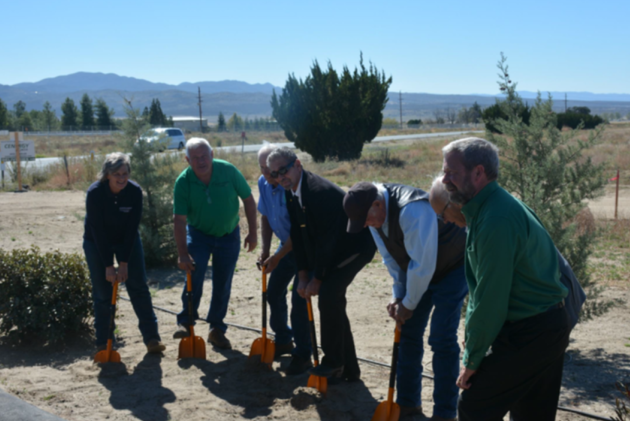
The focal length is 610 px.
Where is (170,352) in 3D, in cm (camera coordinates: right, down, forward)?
(-140, 137, 596)

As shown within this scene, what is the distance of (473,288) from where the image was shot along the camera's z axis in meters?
2.82

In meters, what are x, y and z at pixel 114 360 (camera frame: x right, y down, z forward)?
(-1.82, 1.36, 5.60)

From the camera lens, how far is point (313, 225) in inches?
186

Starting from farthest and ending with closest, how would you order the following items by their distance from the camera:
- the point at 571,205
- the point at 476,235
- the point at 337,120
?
the point at 337,120 → the point at 571,205 → the point at 476,235

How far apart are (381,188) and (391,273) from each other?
0.62 meters

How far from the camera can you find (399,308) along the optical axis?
12.7ft

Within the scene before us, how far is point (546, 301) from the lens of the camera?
2704 millimetres

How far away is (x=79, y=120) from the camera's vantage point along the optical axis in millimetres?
80838

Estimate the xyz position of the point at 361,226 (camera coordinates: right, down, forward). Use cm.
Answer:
(29, 10, 386)

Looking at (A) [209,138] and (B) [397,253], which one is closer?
(B) [397,253]

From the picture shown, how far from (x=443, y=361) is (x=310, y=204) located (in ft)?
5.05

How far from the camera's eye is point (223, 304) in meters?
6.11

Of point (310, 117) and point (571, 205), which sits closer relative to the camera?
point (571, 205)

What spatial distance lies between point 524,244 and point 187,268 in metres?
3.91

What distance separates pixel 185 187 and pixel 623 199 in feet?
49.1

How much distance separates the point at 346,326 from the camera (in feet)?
15.9

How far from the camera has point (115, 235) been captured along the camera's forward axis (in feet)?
18.6

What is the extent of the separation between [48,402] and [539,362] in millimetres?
3830

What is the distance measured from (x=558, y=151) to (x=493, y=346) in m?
3.53

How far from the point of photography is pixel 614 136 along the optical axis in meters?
42.7

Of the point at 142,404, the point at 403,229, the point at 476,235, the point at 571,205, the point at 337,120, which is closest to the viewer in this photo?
the point at 476,235

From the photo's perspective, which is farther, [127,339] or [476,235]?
[127,339]
